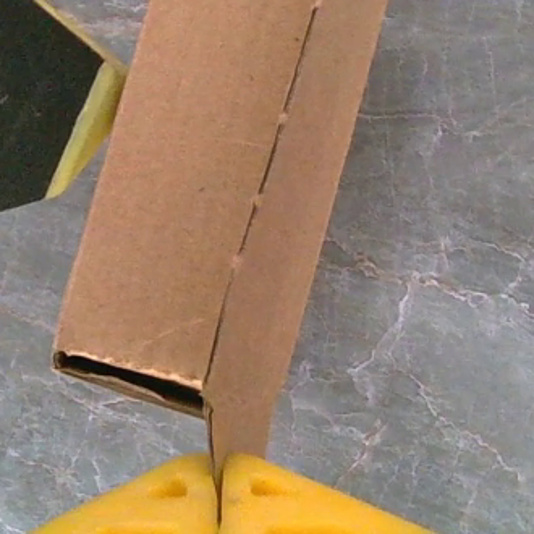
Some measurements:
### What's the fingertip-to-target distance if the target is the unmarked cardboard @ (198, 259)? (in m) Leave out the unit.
0.034

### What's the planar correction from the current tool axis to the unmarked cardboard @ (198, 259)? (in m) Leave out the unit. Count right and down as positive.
[-0.004, -0.028]

